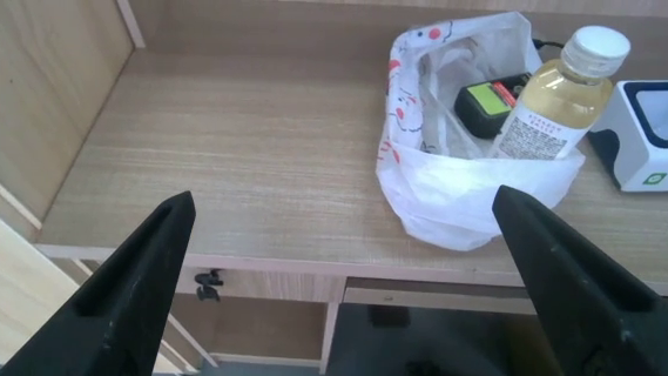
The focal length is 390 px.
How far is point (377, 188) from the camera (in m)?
0.429
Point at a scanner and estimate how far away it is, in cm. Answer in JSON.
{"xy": [649, 147], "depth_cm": 39.5}
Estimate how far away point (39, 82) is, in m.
0.385
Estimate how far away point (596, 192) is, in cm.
43.4
